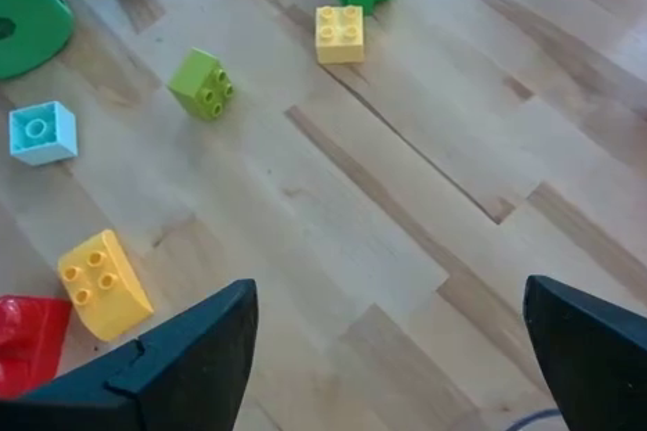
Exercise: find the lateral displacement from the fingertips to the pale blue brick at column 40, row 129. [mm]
Probably 223 mm left.
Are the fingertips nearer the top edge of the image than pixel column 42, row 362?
Yes.
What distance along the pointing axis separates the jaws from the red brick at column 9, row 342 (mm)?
Around 109 mm to go.
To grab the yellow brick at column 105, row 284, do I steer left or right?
The yellow brick at column 105, row 284? left.
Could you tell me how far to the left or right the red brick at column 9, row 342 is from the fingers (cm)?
Roughly 20.1 cm left for the red brick at column 9, row 342.
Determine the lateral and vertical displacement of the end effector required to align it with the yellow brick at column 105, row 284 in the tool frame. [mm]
To line the gripper up with the yellow brick at column 105, row 284 in its own frame, it should move 159 mm left and 67 mm down.
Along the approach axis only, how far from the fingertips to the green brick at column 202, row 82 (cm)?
Roughly 20.1 cm.
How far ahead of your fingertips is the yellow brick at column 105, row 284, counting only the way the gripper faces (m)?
That'd be 0.136 m.
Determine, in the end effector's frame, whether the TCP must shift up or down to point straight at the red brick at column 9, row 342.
To aim directly at the red brick at column 9, row 342, the end effector must shift, in its own frame, down.
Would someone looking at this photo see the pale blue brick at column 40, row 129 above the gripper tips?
Yes.
